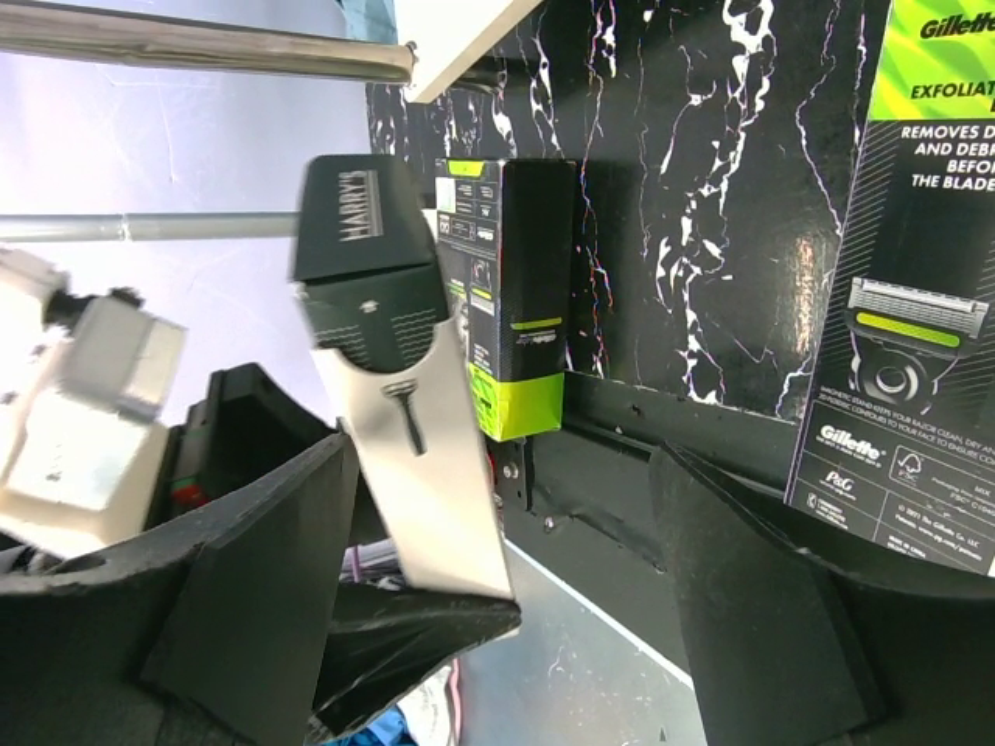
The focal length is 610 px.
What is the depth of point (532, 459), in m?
0.48
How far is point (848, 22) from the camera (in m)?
0.22
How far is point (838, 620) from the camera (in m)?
0.07
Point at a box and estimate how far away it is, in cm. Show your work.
Pixel: (506, 210)
Edge pixels: (506, 160), (506, 439)
Span in pixels = 439 − 160 = 279 px
Real span ≈ 17.8 cm
Distance = focal length × real span ÷ span in pixels = 610 × 17.8 ÷ 279 = 38.9 cm
